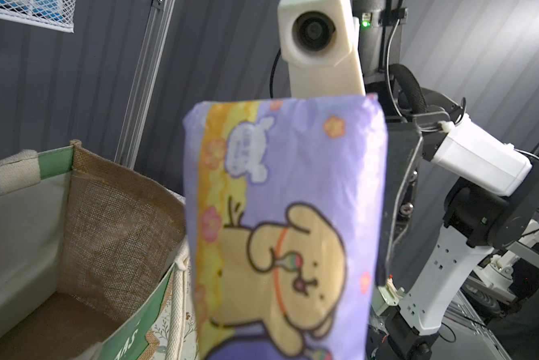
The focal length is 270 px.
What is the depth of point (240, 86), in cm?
71.0
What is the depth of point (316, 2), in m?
0.12
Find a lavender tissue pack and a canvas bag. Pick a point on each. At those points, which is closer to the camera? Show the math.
Lavender tissue pack: pixel (284, 162), depth ≈ 5.3 cm
Canvas bag: pixel (39, 243), depth ≈ 32.2 cm
Compare the depths: 5.3 < 32.2
Answer: lavender tissue pack
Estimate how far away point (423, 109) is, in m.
0.24
